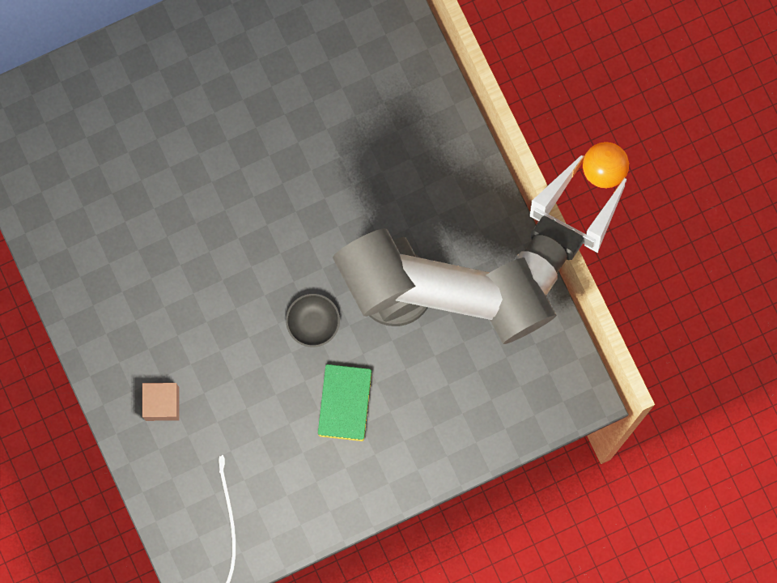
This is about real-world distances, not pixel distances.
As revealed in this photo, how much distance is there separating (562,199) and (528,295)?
106.6 centimetres

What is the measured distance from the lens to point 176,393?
13.158 ft

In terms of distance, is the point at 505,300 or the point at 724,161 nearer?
the point at 505,300

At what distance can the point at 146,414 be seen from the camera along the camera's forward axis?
4.006 m

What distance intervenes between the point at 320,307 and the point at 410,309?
155mm

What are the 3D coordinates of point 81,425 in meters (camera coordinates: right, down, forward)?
(-0.578, 0.252, 4.831)

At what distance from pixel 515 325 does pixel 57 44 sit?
90.0 centimetres

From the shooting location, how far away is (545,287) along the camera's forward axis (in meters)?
3.889

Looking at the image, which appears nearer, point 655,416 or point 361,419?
point 361,419

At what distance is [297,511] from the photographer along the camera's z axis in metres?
4.033

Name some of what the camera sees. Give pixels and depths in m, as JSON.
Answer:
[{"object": "sponge", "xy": [344, 402], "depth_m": 4.031}, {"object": "bowl", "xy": [312, 320], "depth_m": 4.077}]

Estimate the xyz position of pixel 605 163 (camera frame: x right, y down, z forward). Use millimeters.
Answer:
(335, -197, 3975)

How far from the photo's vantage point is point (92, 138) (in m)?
4.132

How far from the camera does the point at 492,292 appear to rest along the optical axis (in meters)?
3.849

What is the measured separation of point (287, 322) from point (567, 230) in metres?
0.471

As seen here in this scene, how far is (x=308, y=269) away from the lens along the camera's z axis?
4095 mm

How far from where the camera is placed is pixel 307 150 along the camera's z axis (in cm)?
412.6

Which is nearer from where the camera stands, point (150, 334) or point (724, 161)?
point (150, 334)
